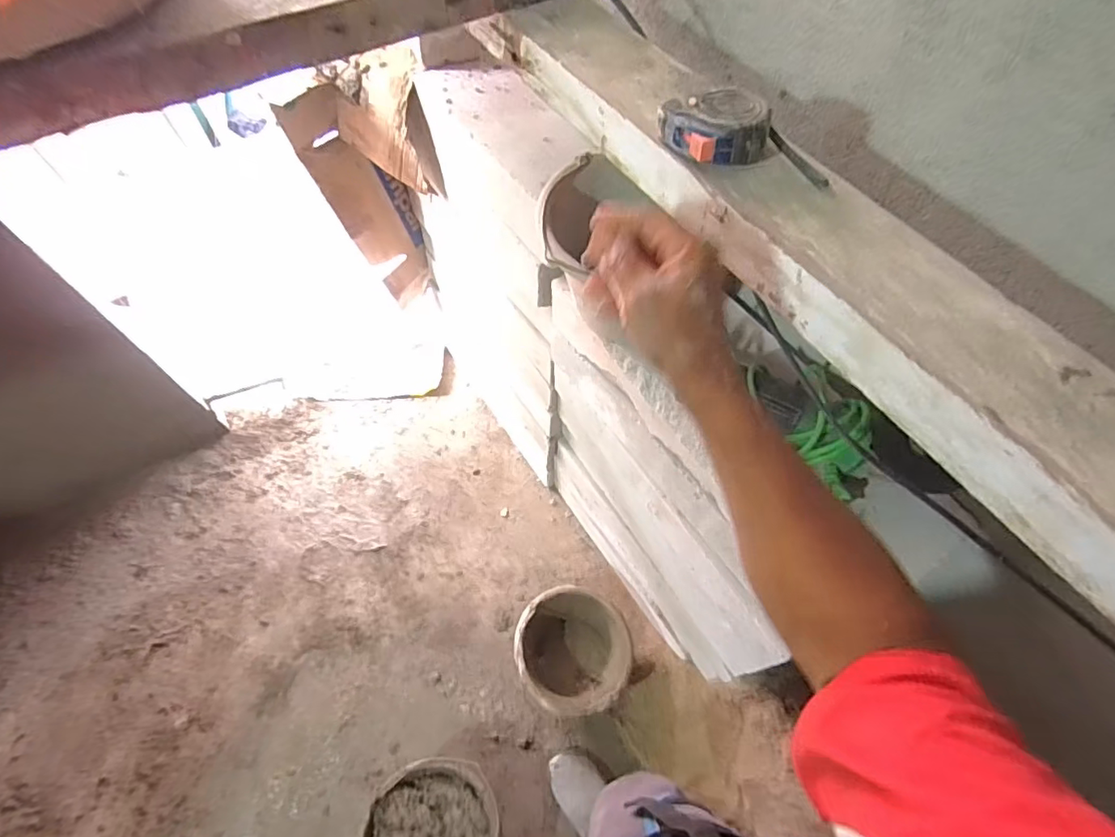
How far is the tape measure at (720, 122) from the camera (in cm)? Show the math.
Endpoints: (658, 126), (771, 126)
True size ≈ 8.6 cm
Size in the image = 771 - 658 = 113 px
Focal length ≈ 550 px
Distance = focal length * true size / size in the image = 550 * 8.6 / 113 = 41.9 cm
